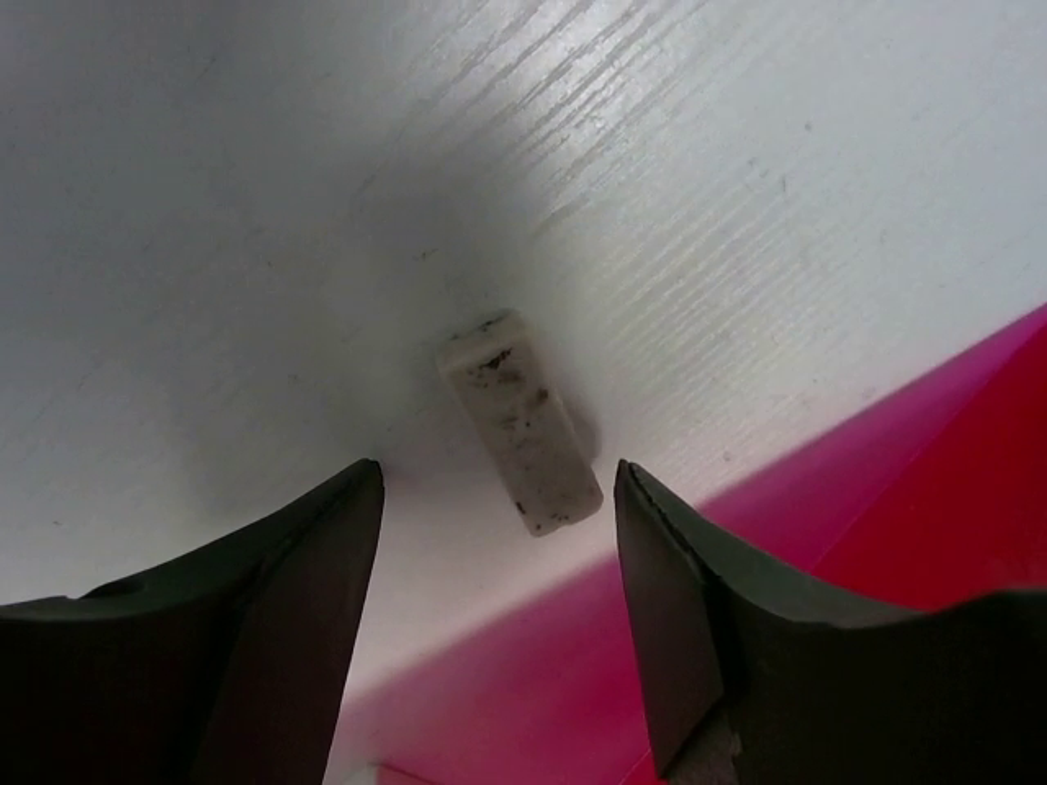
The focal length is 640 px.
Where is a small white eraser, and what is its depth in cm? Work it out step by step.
Position in the image: (488, 363)
Endpoints: (486, 444), (563, 405)
Apparent size = √((563 − 486)² + (444 − 405)²) = 86 px
Physical size ≈ 1.9 cm
Distance from the camera = focal length × physical size / apparent size = 640 × 1.9 / 86 = 14.1 cm
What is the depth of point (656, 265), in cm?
13.7
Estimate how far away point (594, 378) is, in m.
0.15
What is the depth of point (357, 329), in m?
0.13
